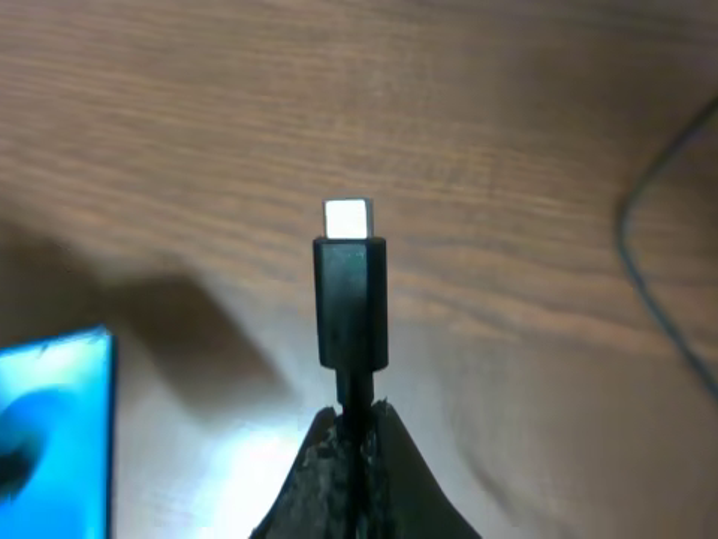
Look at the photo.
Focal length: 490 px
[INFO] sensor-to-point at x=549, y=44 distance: 11.7 inches
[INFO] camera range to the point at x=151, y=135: 12.3 inches
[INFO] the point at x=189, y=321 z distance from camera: 12.3 inches
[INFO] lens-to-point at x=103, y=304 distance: 12.4 inches
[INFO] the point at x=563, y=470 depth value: 11.8 inches
